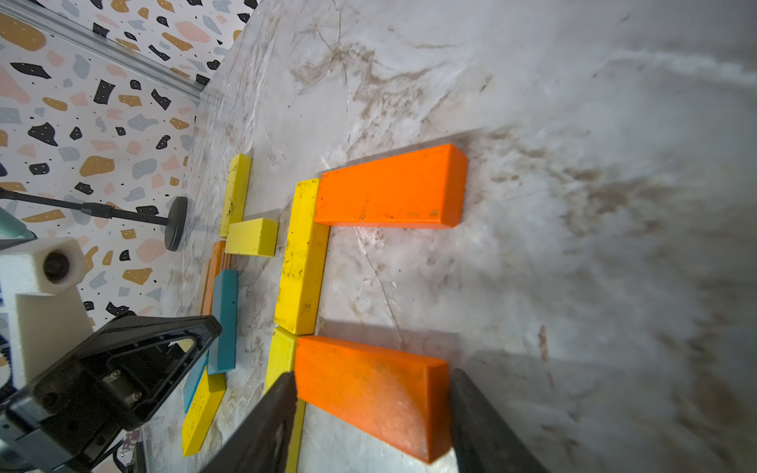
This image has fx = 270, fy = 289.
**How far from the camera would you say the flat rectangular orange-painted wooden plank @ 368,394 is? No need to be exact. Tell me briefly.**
Approximately 11cm.

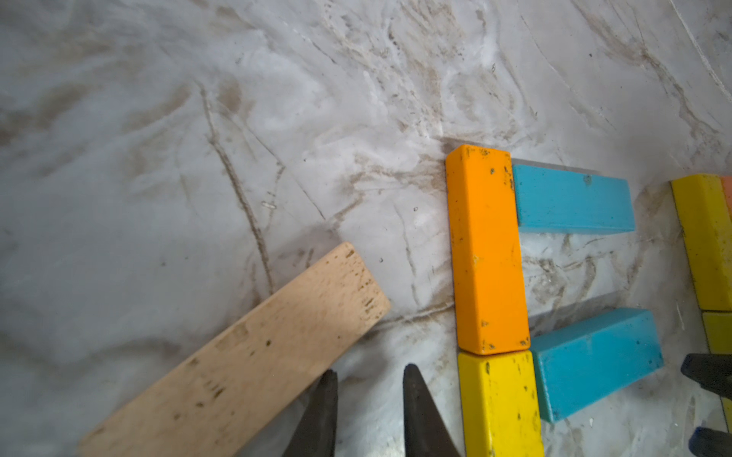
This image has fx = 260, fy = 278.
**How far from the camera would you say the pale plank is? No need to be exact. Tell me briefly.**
Approximately 8cm.

